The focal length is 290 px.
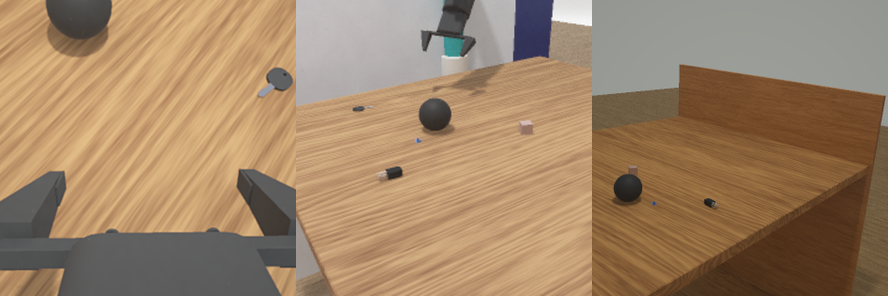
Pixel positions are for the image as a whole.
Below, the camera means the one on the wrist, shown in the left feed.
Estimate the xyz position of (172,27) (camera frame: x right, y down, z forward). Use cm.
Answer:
(2.9, -14.1, 32.7)

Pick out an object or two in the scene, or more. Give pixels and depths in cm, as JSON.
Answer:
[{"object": "ball", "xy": [79, 4], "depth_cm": 24.8}, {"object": "key", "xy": [276, 81], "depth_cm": 31.8}]

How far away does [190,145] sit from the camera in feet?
0.93

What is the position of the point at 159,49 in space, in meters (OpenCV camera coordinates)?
(0.013, -0.111, 0.315)

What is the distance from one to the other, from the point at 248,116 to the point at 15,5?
0.29 metres

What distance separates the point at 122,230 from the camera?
0.25 metres

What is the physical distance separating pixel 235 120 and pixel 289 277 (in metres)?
0.14

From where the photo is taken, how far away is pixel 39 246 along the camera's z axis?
0.10 m

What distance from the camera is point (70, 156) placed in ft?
0.86

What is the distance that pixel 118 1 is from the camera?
330mm

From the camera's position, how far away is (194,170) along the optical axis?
10.79 inches

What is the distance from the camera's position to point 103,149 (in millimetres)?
268

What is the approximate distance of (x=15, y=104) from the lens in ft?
0.89
